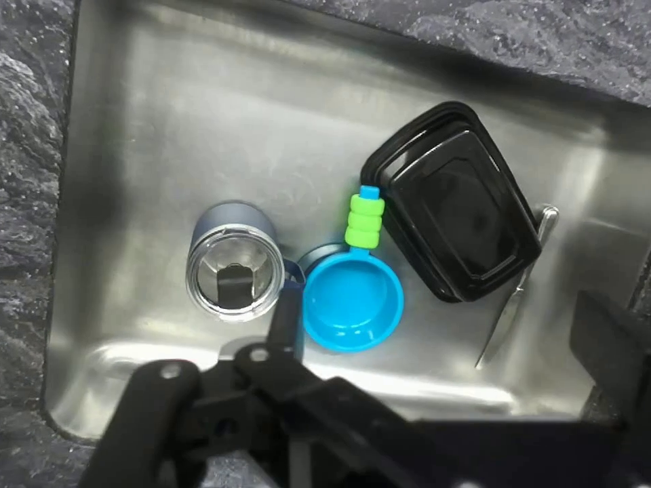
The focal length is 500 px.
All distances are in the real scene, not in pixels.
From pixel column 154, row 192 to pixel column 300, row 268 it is 6.8 in.
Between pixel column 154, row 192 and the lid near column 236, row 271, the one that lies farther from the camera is pixel column 154, row 192.
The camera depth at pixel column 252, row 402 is 4.4 in.
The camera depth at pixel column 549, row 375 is 24.5 in.
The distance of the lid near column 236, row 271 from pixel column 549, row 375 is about 16.9 in.
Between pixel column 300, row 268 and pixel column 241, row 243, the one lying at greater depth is pixel column 300, row 268.
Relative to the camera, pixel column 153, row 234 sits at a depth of 21.1 in.
